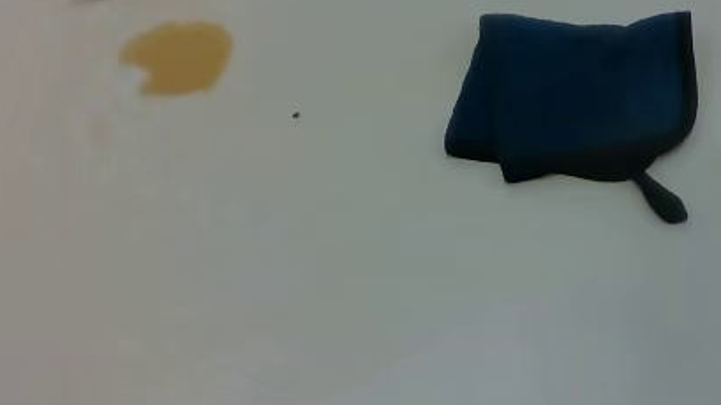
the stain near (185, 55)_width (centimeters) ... 7
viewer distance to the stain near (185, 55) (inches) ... 25
